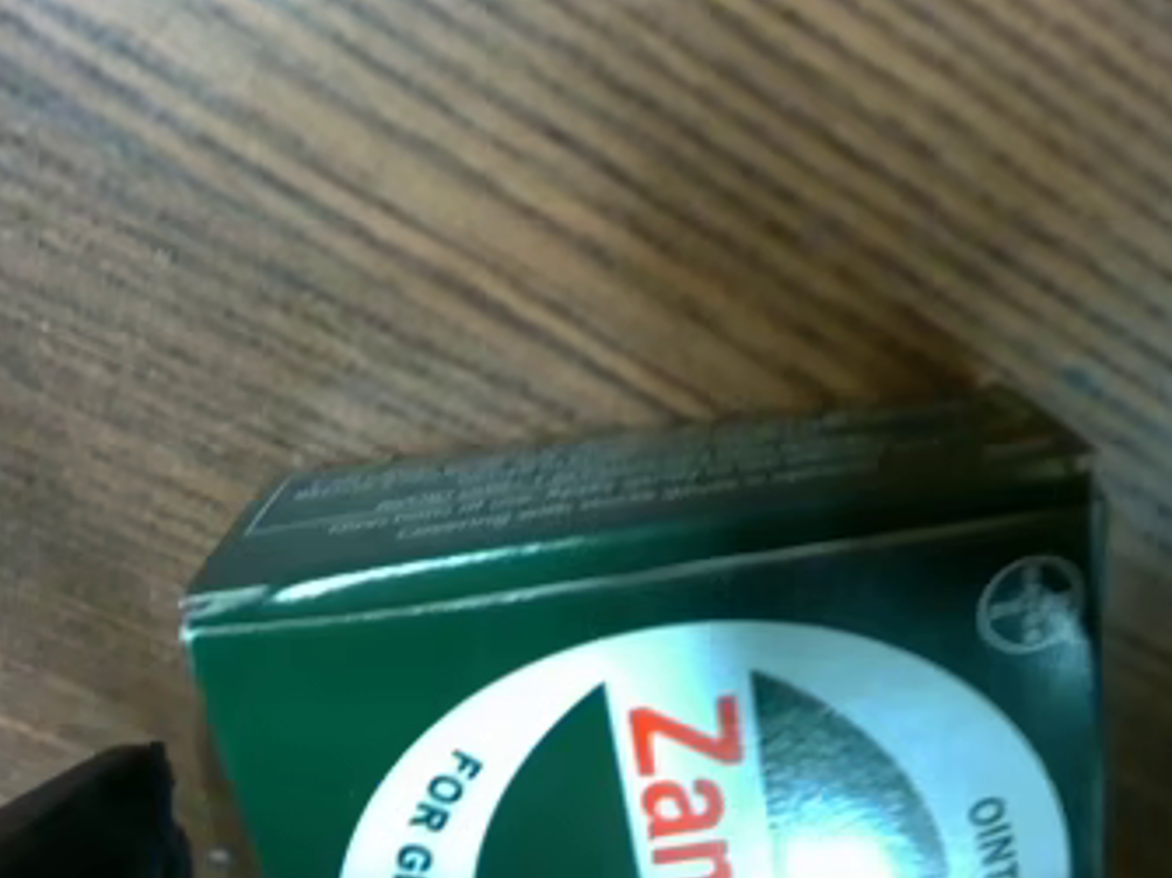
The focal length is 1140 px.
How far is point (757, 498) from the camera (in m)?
0.079
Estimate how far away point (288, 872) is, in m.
0.081
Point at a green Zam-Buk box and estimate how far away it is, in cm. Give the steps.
Position in the image: (652, 687)
Endpoints: (218, 739), (1096, 706)
Apparent size = √((1096 − 218)² + (739 − 706)²) = 879 px
Physical size ≈ 6.1 cm
Depth = focal length × physical size / apparent size = 1140 × 6.1 / 879 = 7.9 cm
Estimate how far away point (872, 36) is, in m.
0.090
